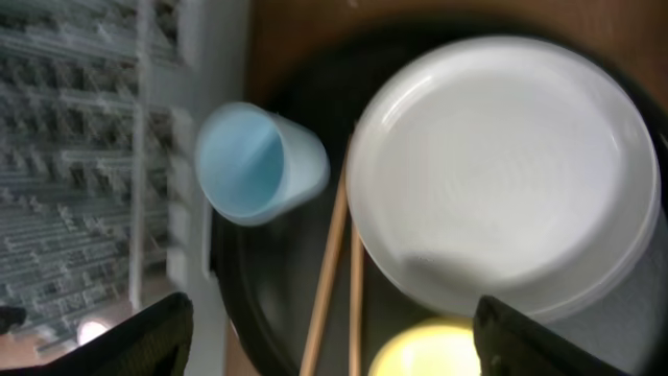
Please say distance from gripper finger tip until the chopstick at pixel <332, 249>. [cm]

about 20.2 cm

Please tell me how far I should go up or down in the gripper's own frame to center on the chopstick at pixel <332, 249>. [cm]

10.1 cm down

